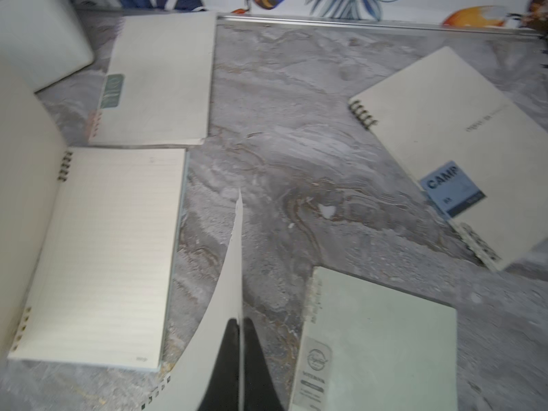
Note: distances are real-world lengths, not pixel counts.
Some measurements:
- What's the straight distance from the spot at (21,383) over to the spot at (384,104)? Roughly is fine.
- 58 cm
- From where the camera is, is the spot at (109,171) the more distant one compared to the spot at (384,104)?
- No
- How much distance separates the camera from the spot at (21,383)? Roughly is fine.
- 23 cm
